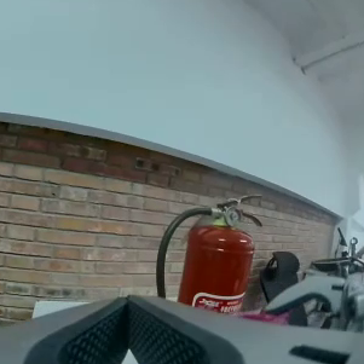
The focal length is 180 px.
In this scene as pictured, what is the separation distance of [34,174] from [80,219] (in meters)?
0.253

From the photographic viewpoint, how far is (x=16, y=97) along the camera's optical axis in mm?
408

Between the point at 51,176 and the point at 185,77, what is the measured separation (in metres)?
0.712

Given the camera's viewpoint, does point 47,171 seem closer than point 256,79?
Yes

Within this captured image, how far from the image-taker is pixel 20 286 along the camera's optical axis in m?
0.441

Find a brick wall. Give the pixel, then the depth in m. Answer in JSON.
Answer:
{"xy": [20, 211], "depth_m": 0.488}

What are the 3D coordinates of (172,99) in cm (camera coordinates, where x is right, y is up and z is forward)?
(-2.8, 33.9, 74.6)

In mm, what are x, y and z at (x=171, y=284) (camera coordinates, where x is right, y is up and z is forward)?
(-33, -510, 835)

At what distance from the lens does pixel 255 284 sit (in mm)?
1251

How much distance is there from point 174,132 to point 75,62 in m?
0.456

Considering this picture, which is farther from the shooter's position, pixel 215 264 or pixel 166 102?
pixel 166 102

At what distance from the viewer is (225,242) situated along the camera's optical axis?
1.008ft

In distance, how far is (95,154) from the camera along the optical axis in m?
0.681

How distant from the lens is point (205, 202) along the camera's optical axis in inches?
39.07

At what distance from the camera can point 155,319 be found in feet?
0.244

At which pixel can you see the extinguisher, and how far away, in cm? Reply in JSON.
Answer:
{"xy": [217, 266], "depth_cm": 29.6}

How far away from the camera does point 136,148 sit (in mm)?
789

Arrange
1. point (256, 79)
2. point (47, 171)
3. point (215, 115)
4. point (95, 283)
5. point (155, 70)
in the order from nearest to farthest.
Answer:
point (47, 171) < point (95, 283) < point (155, 70) < point (215, 115) < point (256, 79)

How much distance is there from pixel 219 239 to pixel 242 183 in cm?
93.2
